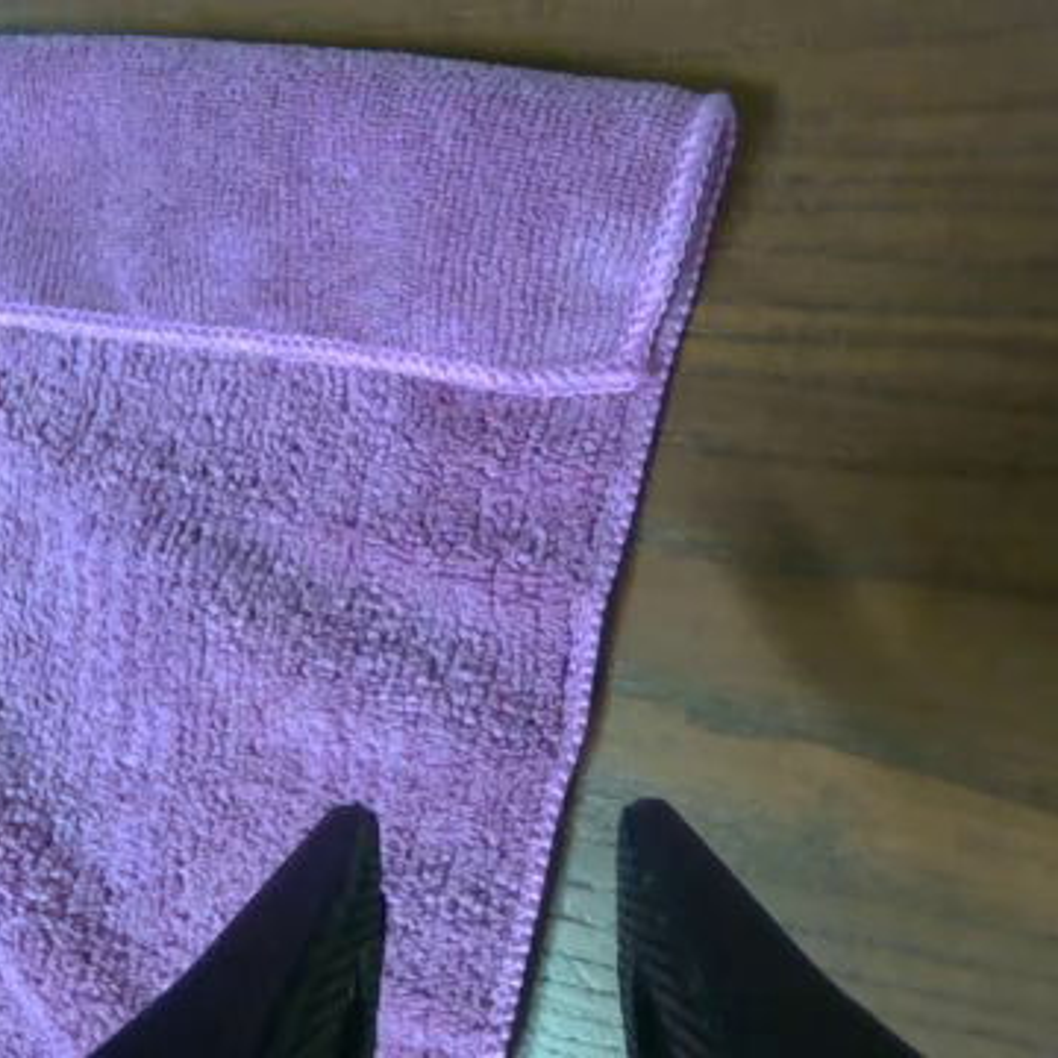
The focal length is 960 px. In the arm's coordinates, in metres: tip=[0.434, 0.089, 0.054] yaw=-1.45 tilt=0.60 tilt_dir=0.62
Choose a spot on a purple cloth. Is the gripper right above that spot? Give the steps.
Purple cloth: pixel (116, 354)
Where the gripper would land: (613, 771)
Offset right in the picture ~ -0.101 m
Offset up in the picture ~ 0.077 m
Picture right, in the arm's axes = (cos(yaw), sin(yaw)) = (cos(-1.45), sin(-1.45)) = (0.121, -0.993)
Picture up, in the arm's axes = (-sin(yaw), cos(yaw)) = (0.993, 0.121)
Move = offset right * picture right + offset up * picture up = -0.101 * (0.121, -0.993) + 0.077 * (0.993, 0.121) = (0.064, 0.110) m
Goal = tip + move = (0.434, 0.089) + (0.064, 0.110) = (0.498, 0.199) m
Length of the move = sqrt(0.064**2 + 0.110**2) = 0.127 m
Lined up (within 0.02 m)? 0.127 >= 0.02, so no
